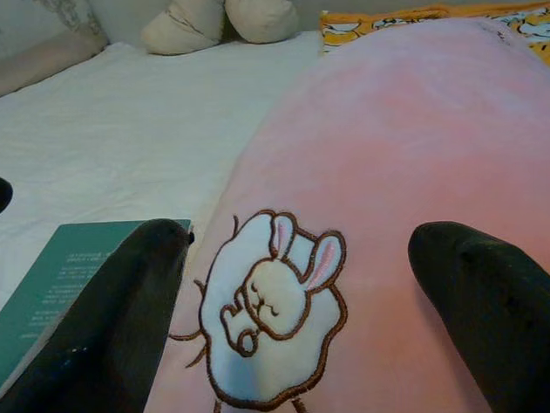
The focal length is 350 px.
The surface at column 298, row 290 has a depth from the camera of 147 mm.
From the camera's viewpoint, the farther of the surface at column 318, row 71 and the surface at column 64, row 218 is the surface at column 64, row 218.
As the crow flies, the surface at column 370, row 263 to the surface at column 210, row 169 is 384 mm.
